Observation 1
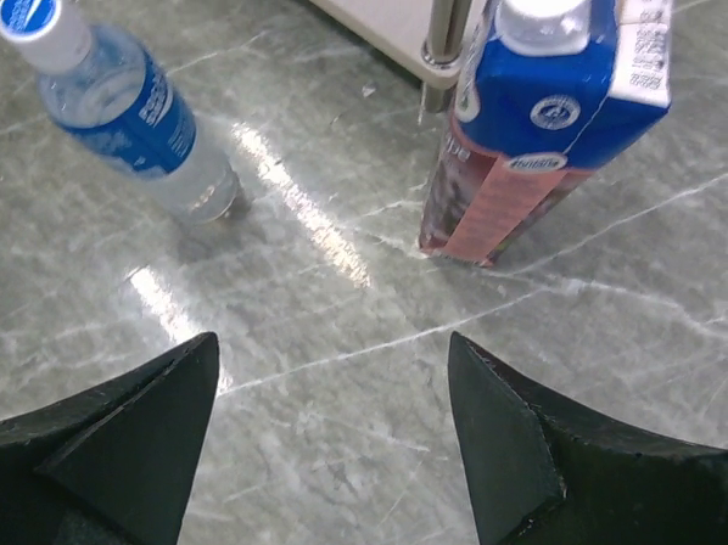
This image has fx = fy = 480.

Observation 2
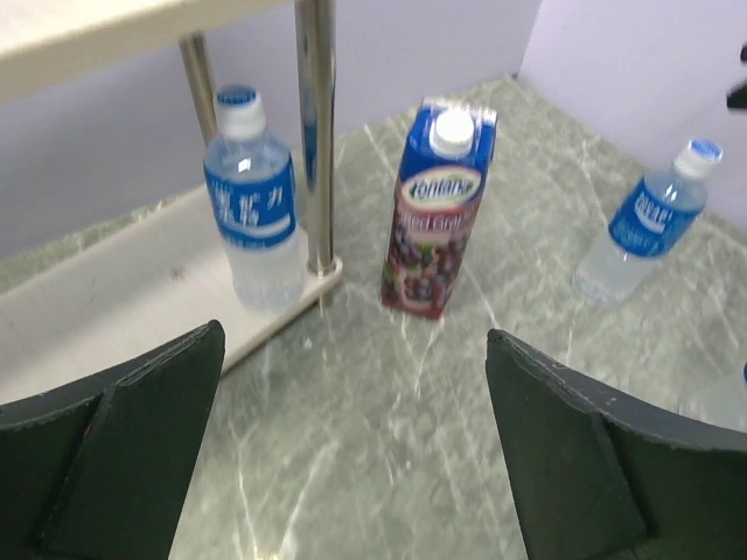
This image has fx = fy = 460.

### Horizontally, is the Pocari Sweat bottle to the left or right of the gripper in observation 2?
right

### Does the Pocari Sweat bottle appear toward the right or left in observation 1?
left

